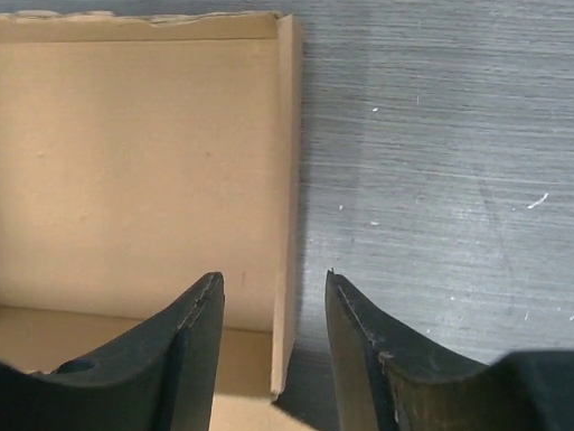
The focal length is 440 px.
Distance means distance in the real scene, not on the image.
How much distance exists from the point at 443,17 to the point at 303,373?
22.5cm

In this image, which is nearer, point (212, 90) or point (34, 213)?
point (212, 90)

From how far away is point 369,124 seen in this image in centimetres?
24.6

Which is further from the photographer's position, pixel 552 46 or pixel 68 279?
pixel 68 279

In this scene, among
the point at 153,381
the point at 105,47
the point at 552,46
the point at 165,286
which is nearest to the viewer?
the point at 153,381

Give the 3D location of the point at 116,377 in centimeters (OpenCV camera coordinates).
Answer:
(-2.5, 2.3, 6.2)

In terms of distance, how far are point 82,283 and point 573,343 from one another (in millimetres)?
311

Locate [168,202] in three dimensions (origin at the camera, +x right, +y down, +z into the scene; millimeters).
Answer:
(-74, -8, 272)

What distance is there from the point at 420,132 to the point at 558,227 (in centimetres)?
9.3

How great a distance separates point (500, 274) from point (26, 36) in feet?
0.984

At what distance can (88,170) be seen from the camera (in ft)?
0.902

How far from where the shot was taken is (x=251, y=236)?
0.270 meters

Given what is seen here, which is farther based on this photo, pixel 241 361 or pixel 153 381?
pixel 241 361

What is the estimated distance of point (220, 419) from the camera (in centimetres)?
23.3

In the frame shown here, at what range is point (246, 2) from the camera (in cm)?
24.0

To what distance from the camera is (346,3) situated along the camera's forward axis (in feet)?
0.766

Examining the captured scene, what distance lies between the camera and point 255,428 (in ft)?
0.761

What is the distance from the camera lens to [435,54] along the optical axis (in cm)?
23.3

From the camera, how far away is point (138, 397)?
6.0 centimetres

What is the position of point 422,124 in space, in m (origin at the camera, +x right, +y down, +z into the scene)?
(0.074, -0.049, 0.242)

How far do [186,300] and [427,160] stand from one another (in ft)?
0.578

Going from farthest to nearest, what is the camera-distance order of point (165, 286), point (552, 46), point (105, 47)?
point (165, 286) → point (105, 47) → point (552, 46)

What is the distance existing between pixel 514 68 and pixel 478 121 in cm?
3.0
